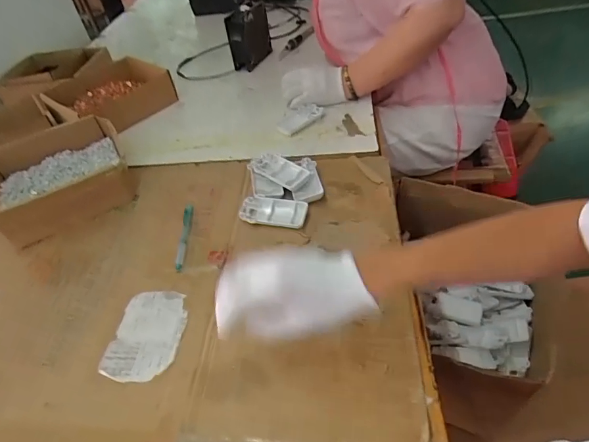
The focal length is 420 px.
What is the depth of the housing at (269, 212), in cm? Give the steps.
Edges: (239, 208), (306, 216)
Actual size across the view: about 10.0 cm
Apparent size = sqrt((306 - 239)^2 + (216 - 208)^2) = 67 px
Distance = focal length * actual size / apparent size = 420 * 10.0 / 67 = 62.7 cm
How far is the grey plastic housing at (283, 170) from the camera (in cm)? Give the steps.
Edges: (254, 159), (303, 184)
Actual size across the view: about 9.0 cm
Apparent size = sqrt((303 - 254)^2 + (184 - 159)^2) = 55 px
Distance = focal length * actual size / apparent size = 420 * 9.0 / 55 = 68.7 cm
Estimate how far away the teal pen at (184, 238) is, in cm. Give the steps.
Edges: (190, 204), (178, 272)
Actual size across the view: about 9.9 cm
Apparent size = sqrt((190 - 178)^2 + (272 - 204)^2) = 69 px
Distance = focal length * actual size / apparent size = 420 * 9.9 / 69 = 60.3 cm
